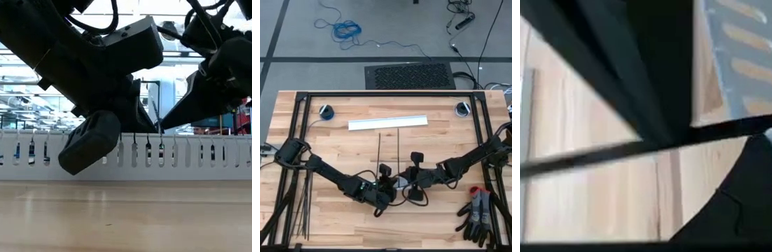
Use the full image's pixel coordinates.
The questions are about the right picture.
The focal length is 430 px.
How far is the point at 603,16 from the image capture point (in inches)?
3.53

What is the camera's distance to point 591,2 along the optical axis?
8.9 cm

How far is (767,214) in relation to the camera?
0.216 ft

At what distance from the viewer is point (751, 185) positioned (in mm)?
76

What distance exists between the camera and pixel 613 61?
95 mm

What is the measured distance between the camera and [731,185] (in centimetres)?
7.7

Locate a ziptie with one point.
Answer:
(584, 154)

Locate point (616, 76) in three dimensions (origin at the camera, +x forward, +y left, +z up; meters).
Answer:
(0.097, 0.006, 0.011)

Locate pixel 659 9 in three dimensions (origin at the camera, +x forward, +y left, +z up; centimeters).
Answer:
(9.1, -0.3, 2.5)

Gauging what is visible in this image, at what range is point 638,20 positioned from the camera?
89mm

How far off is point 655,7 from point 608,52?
0.046 ft

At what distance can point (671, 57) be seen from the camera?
9.6 centimetres
